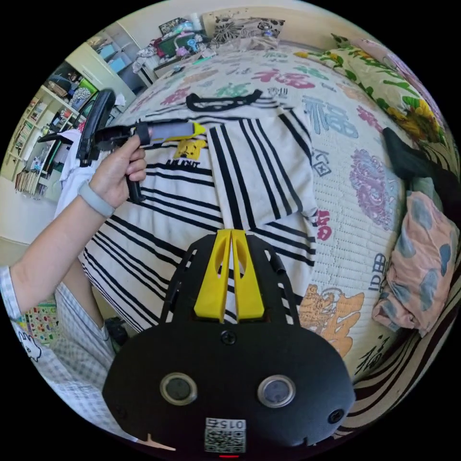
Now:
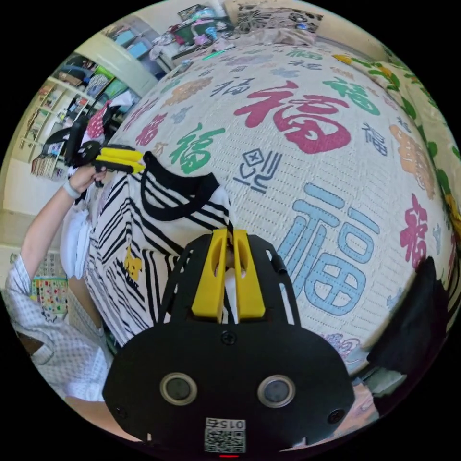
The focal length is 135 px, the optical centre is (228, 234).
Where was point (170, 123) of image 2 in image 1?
[199, 89]
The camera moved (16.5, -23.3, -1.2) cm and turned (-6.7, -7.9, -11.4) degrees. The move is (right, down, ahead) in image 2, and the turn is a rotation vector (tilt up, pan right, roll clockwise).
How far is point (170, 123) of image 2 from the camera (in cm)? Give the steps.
Match in image 1: (199, 89)
Lens distortion: too large to triangulate
Depth ≈ 22.4 cm
